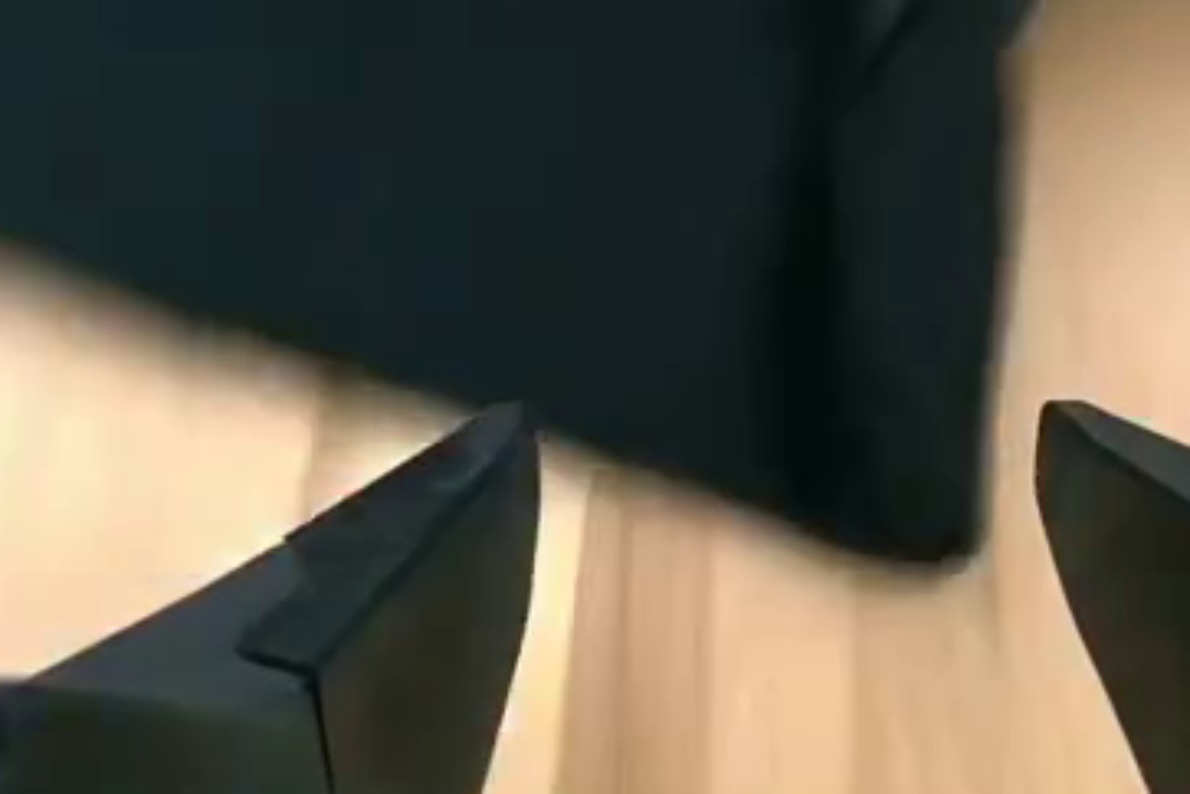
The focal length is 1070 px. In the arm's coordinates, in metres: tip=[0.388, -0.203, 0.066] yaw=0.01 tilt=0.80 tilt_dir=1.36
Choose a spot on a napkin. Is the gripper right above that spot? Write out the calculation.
Napkin: pixel (286, 142)
Where the gripper would land: (653, 580)
Gap right in the picture ~ -0.068 m
Gap up in the picture ~ 0.076 m
Picture right, in the arm's axes = (cos(yaw), sin(yaw)) = (cos(0.01), sin(0.01)) = (1.000, 0.010)
Picture up, in the arm's axes = (-sin(yaw), cos(yaw)) = (-0.010, 1.000)
Move = gap right * picture right + gap up * picture up = -0.068 * (1.000, 0.010) + 0.076 * (-0.010, 1.000) = (-0.069, 0.075) m
Goal = tip + move = (0.388, -0.203) + (-0.069, 0.075) = (0.319, -0.128) m
Length of the move = sqrt((-0.069)**2 + 0.075**2) = 0.102 m
Lined up (within 0.02 m)? 0.102 >= 0.02, so no
